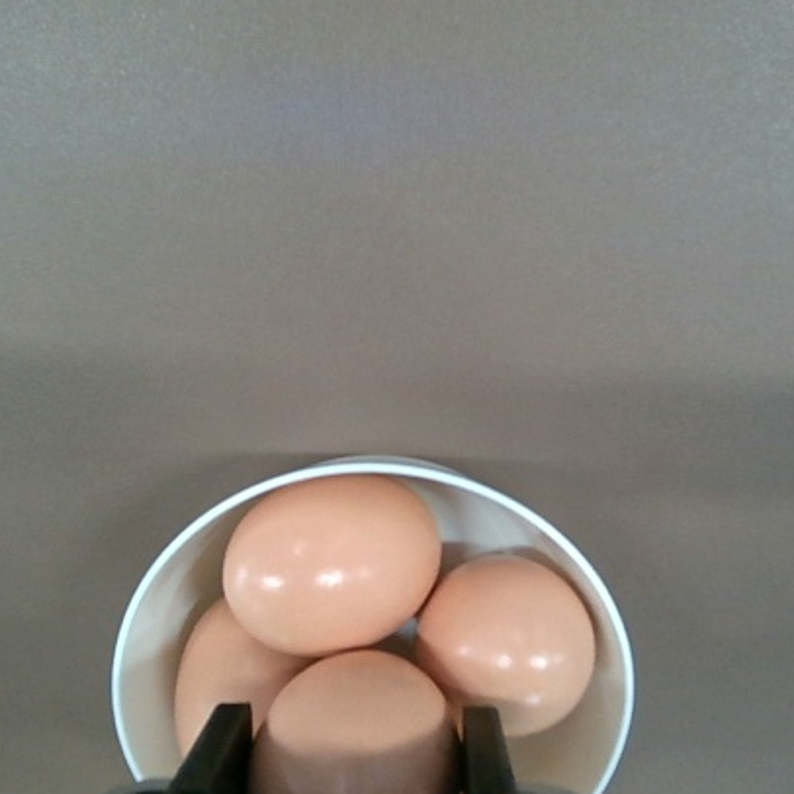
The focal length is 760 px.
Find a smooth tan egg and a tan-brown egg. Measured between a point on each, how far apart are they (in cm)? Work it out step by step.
Smooth tan egg: pixel (333, 558), depth ≈ 15.9 cm
Tan-brown egg: pixel (507, 640), depth ≈ 16.4 cm
Gap across the image ≈ 4.2 cm
Depth gap = 16.4 - 15.9 = 0.5 cm
Straight-line distance = √(gap across the image² + depth gap²) = √(4.2² + 0.5²) = 4.2 cm
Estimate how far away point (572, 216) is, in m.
0.182
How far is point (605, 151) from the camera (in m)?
0.177
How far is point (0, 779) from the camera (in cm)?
23.1
